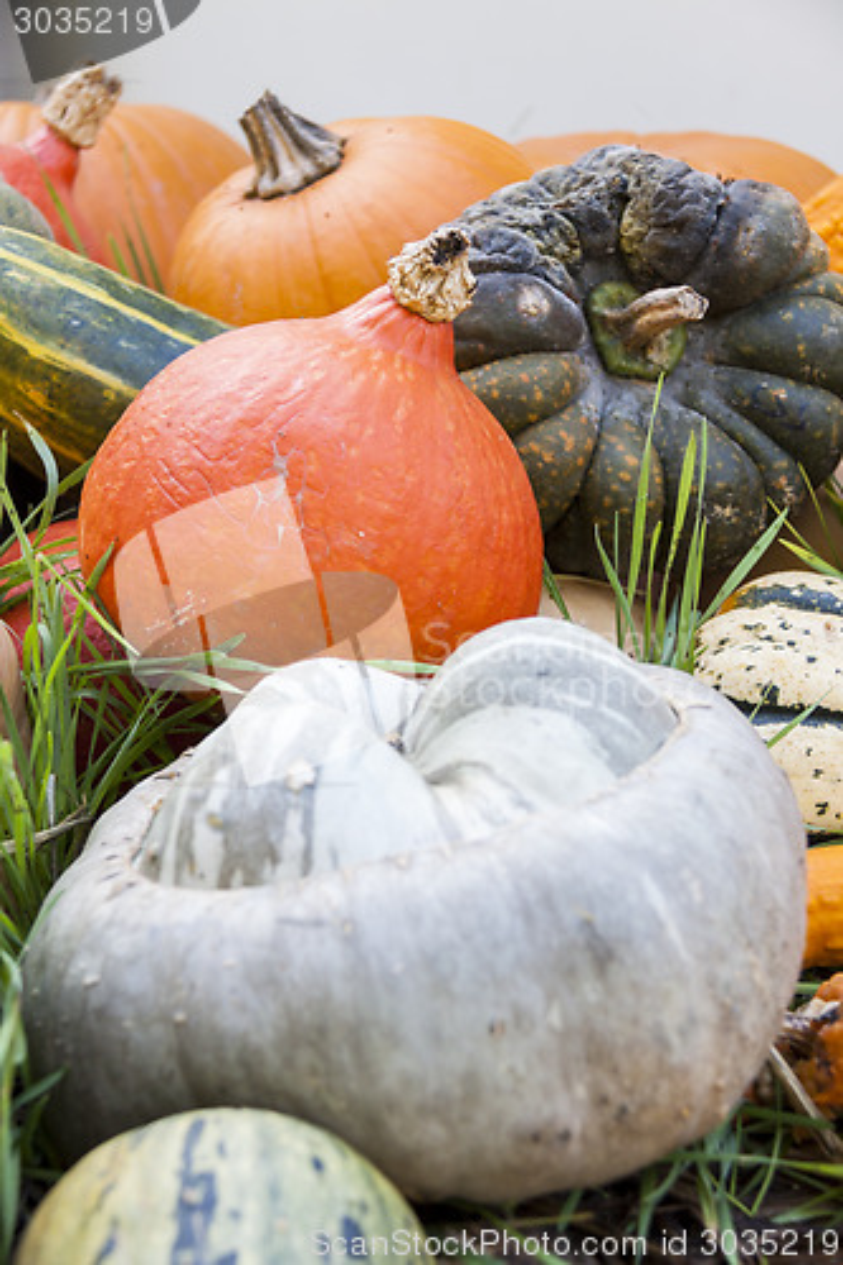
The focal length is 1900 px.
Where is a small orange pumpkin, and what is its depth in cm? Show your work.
Location: (327, 208)
Edges: (170, 279), (497, 137)
Span in pixels = sqrt((497 - 170)^2 + (279 - 137)^2) = 357 px
Real span ≈ 17.7 cm
Depth = focal length * real span / span in pixels = 1900 * 17.7 / 357 = 94.2 cm
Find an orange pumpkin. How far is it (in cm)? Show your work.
Location: (317, 489)
Edges: (84, 560), (505, 433)
Span in pixels = sqrt((505 - 84)^2 + (560 - 433)^2) = 440 px
Real span ≈ 16.6 cm
Depth = focal length * real span / span in pixels = 1900 * 16.6 / 440 = 71.7 cm
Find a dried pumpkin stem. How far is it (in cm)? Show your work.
Location: (287, 148)
Edges: (249, 110), (320, 178)
Span in pixels = sqrt((320 - 249)^2 + (178 - 110)^2) = 98 px
Real span ≈ 5.0 cm
Depth = focal length * real span / span in pixels = 1900 * 5.0 / 98 = 96.9 cm
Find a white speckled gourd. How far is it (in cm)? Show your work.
Location: (434, 922)
Edges: (24, 975), (798, 869)
Span in pixels = sqrt((798 - 24)^2 + (975 - 869)^2) = 781 px
Real span ≈ 22.9 cm
Depth = focal length * real span / span in pixels = 1900 * 22.9 / 781 = 55.7 cm
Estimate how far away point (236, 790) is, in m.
0.58
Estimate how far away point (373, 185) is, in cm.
93.6
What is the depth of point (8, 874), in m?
0.64
